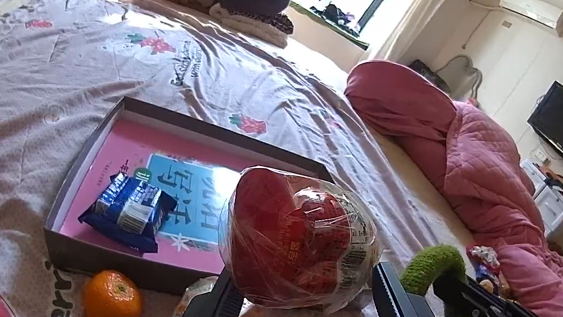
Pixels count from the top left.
A gripper closing on the wrapped red snack ball @ (299,241) needs an opening of about 5.4 centimeters.
The bed @ (268,78) lies at a distance from the shallow box @ (77,174) of about 56.5 centimeters.
